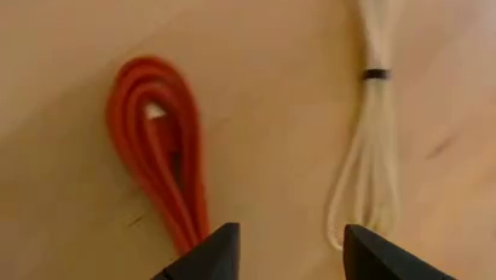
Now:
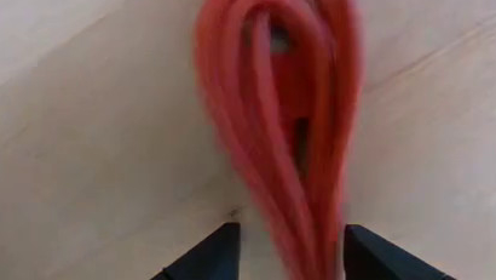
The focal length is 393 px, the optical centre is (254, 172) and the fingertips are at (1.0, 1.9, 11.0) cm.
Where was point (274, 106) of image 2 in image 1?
[153, 145]
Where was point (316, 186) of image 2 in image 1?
[188, 189]
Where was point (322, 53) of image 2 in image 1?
[177, 115]
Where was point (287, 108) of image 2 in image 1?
[162, 147]
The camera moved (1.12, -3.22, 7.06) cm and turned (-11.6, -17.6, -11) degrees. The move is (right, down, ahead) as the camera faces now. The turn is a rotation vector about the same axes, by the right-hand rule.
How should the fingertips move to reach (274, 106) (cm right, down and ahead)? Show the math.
In image 1: (153, 145)
Lens distortion: small
Without the rotation = (153, 145) rotated by (11.6, 17.6, 11) degrees = (289, 57)
Parallax in y = 57 - 106 = -49 px
Pixels from centre = 57 - 172 = -115 px
Depth = (focal length * move down - pixels from centre * move ahead) / parallax = (393 * (-3.22) - (-115) * 7.06) / (-49) = (-1265.46 - (-811.9)) / (-49) = -453.56 / (-49) = 9.3 cm
Right of the camera = (x - centre x) * depth / focal length = (274 - 254) * 9.3 / 393 = 0.5 cm
Down from the camera = (y - centre y) * depth / focal length = (106 - 172) * 9.3 / 393 = -1.6 cm
From the fingertips = (right, down, depth) - fingertips = (0.5, -1.6, 9.3) - (1.0, 1.9, 11.0) = (-0.5, -3.5, -1.7) cm
Is that point where the fingertips would close? no
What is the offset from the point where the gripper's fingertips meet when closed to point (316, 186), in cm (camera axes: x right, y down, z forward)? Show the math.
In image 1: (188, 189)
Lens distortion: small
Without the rotation = (188, 189) rotated by (11.6, 17.6, 11) degrees = (315, 107)
Parallax in y = 107 - 186 = -79 px
Pixels from centre = 107 - 172 = -65 px
Depth = (focal length * move down - pixels from centre * move ahead) / parallax = (393 * (-3.22) - (-65) * 7.06) / (-79) = (-1265.46 - (-458.9)) / (-79) = -806.56 / (-79) = 10.2 cm
Right of the camera = (x - centre x) * depth / focal length = (316 - 254) * 10.2 / 393 = 1.6 cm
Down from the camera = (y - centre y) * depth / focal length = (186 - 172) * 10.2 / 393 = 0.4 cm
From the fingertips = (right, down, depth) - fingertips = (1.6, 0.4, 10.2) - (1.0, 1.9, 11.0) = (0.6, -1.5, -0.8) cm
Is that point where the fingertips would close? maybe
